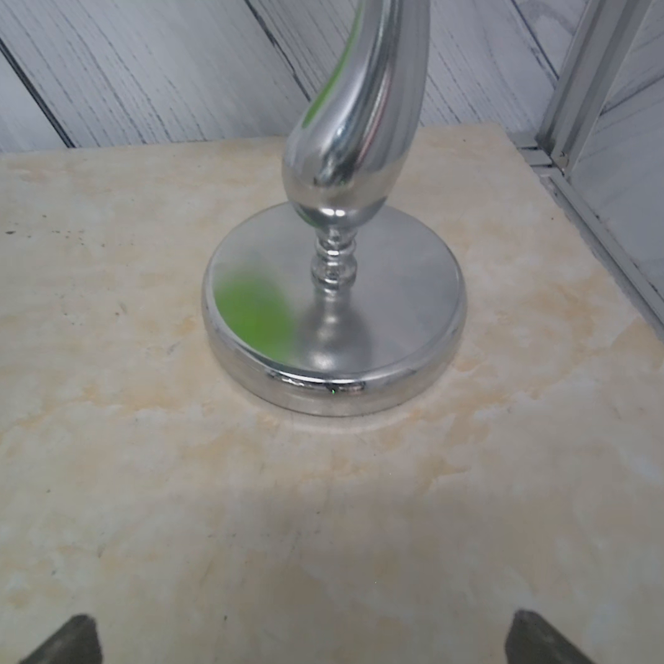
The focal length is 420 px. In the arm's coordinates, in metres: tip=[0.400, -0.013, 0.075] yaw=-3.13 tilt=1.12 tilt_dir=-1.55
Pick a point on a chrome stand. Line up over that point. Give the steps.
Chrome stand: at (332, 287)
Spot straight below the gripper: (310, 658)
Error right in the image ≈ 0.010 m
Error up in the image ≈ 0.144 m
Image right, in the arm's axes = (cos(yaw), sin(yaw)) = (cos(-3.13), sin(-3.13)) = (-1.000, -0.012)
Image up, in the arm's axes = (-sin(yaw), cos(yaw)) = (0.012, -1.000)
Move = error right × image right + error up × image up = 0.010 × (-1.000, -0.012) + 0.144 × (0.012, -1.000) = (-0.008, -0.144) m
Target = tip + move = (0.400, -0.013) + (-0.008, -0.144) = (0.392, -0.157) m
Distance to move = √((-0.008)² + (-0.144)²) = 0.144 m
Lined up before the move (within 0.02 m)? 0.144 ≥ 0.02, so no
